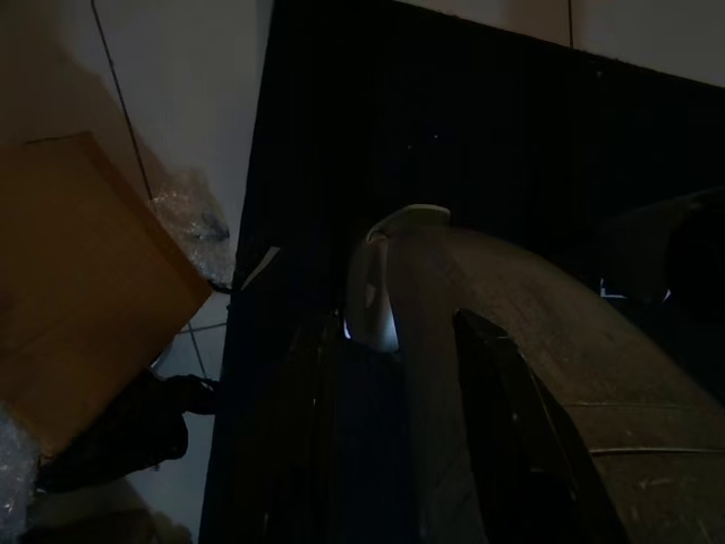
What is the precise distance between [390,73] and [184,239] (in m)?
0.319

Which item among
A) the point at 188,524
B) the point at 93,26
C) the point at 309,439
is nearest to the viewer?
the point at 309,439

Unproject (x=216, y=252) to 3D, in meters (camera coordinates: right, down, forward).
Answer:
(-0.187, -0.024, 0.582)

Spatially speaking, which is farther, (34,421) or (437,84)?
(437,84)

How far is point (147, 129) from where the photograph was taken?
541 millimetres

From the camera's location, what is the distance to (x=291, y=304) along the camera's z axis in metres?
0.606

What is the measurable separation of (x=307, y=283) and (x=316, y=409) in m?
0.528

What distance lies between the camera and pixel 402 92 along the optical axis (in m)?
0.541

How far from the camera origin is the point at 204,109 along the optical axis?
0.540 m

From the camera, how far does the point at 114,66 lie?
20.72 inches

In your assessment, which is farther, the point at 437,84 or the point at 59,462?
the point at 437,84

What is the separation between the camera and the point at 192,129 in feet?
1.770

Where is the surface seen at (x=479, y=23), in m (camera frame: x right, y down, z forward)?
(0.139, -0.296, 0.543)

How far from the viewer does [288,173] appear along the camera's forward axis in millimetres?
562

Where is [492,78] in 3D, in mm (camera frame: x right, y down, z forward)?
(157, -235, 558)

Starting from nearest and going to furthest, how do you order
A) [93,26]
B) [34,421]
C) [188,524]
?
[34,421]
[93,26]
[188,524]

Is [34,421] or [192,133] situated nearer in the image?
[34,421]

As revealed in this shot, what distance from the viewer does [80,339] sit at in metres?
0.386

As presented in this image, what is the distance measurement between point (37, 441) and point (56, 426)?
0.053 feet

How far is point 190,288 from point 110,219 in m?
0.109

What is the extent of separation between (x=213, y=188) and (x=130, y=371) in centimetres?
24.2

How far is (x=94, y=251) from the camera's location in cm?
43.3

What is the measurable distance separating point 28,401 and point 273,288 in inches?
12.06
